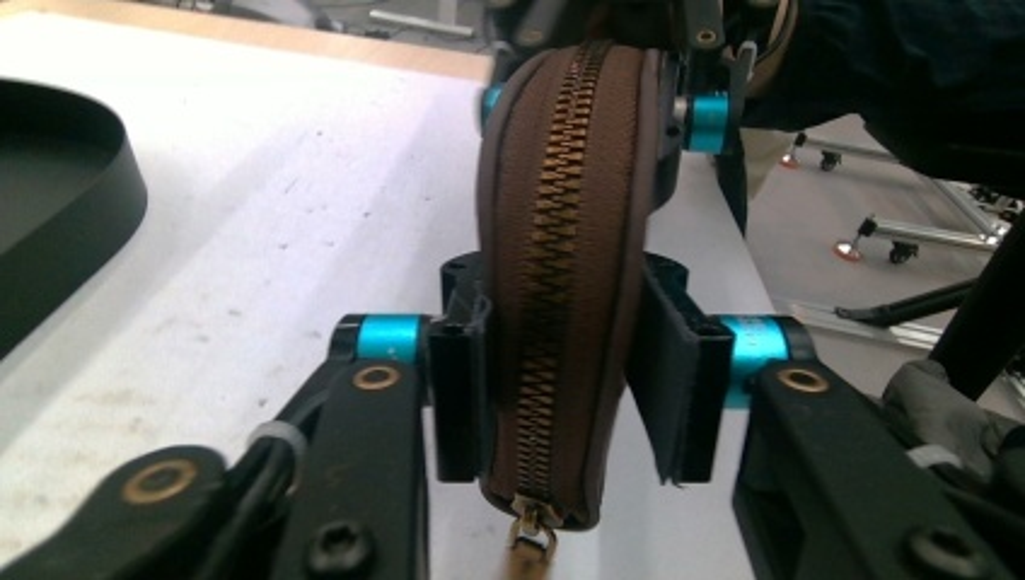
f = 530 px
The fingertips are 71 mm off the work surface.
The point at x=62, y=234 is 23 mm above the work surface.
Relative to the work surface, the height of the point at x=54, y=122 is 15 mm.
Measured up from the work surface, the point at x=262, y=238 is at 0 mm.
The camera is 150 mm above the work surface.
